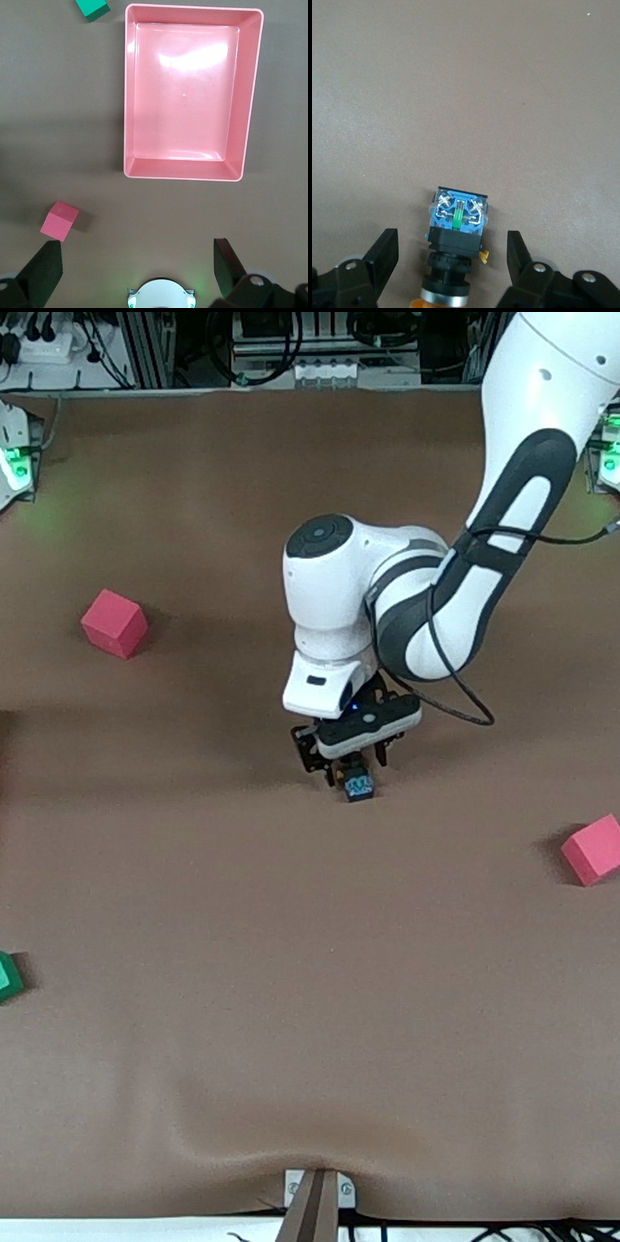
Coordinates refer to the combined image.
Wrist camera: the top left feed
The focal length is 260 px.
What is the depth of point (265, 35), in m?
0.545
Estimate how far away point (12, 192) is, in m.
0.652
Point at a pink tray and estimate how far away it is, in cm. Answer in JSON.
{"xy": [247, 94], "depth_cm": 50.1}
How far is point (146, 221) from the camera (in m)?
0.668
